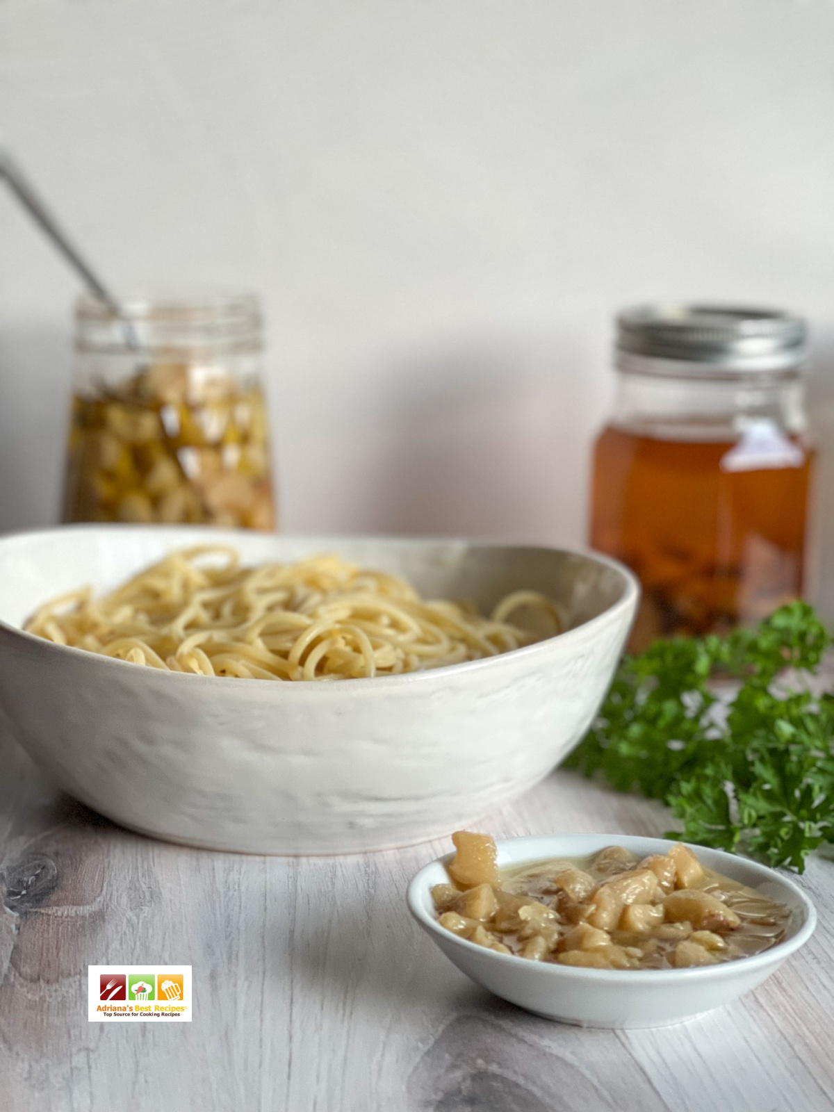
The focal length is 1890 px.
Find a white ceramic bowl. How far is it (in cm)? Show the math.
Location: (615, 984)
Endpoints: (428, 934), (798, 948)
Apparent size = sqrt((798 - 428)^2 + (948 - 934)^2) = 370 px
Real size: about 9.4 cm
Depth = focal length * real size / apparent size = 1890 * 9.4 / 370 = 48.0 cm
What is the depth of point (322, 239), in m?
0.794
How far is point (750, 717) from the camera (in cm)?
61.6
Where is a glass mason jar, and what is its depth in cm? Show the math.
Location: (704, 465)
Endpoints: (700, 632), (711, 308)
Apparent size = sqrt((711 - 700)^2 + (632 - 308)^2) = 324 px
Real size: about 12.6 cm
Depth = focal length * real size / apparent size = 1890 * 12.6 / 324 = 73.5 cm
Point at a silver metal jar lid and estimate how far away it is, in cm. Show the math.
Location: (709, 338)
Endpoints: (617, 338), (804, 340)
Apparent size = sqrt((804 - 617)^2 + (340 - 338)^2) = 187 px
Real size: about 7.2 cm
Depth = focal length * real size / apparent size = 1890 * 7.2 / 187 = 72.8 cm
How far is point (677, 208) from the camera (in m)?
0.806
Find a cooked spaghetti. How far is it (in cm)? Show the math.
Location: (283, 620)
Endpoints: (33, 616), (559, 630)
Apparent size = sqrt((559 - 33)^2 + (630 - 616)^2) = 526 px
Real size: about 17.3 cm
Depth = focal length * real size / apparent size = 1890 * 17.3 / 526 = 62.2 cm
